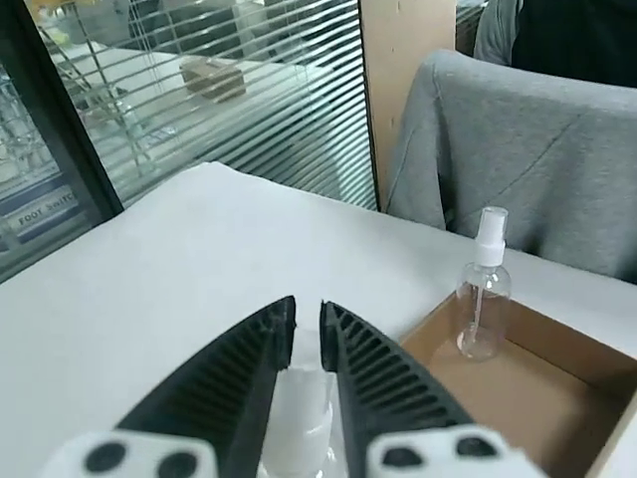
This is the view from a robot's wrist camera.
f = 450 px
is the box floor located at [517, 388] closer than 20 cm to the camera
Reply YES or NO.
NO
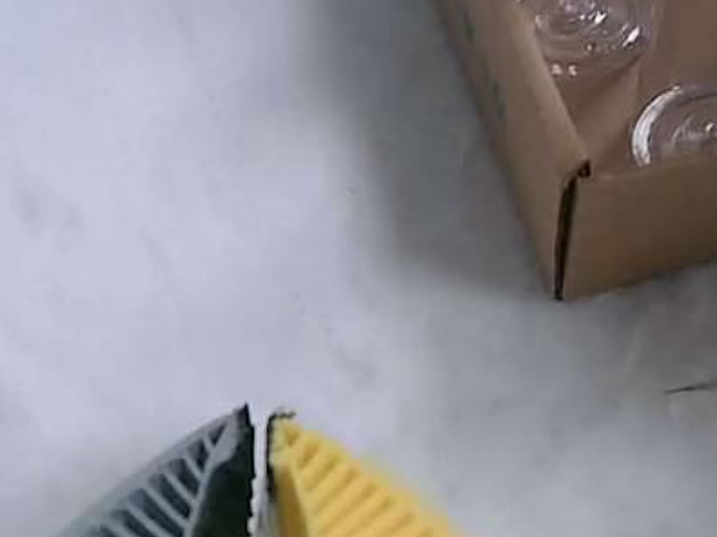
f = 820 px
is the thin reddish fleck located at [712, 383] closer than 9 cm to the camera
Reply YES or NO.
NO
